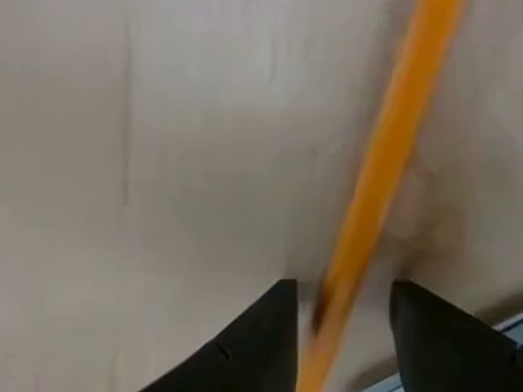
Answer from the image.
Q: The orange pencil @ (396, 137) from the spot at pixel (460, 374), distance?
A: ~44 mm
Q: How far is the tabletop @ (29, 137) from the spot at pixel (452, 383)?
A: approx 94 mm
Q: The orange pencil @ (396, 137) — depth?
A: About 92 mm from the camera.
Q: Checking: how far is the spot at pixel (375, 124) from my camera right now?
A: The spot at pixel (375, 124) sits about 93 mm away.
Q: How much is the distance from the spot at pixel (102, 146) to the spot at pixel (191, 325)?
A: It's about 44 mm.
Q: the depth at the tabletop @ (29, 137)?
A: About 105 mm.
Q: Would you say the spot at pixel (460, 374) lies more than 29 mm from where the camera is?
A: yes
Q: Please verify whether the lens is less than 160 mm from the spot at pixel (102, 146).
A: yes
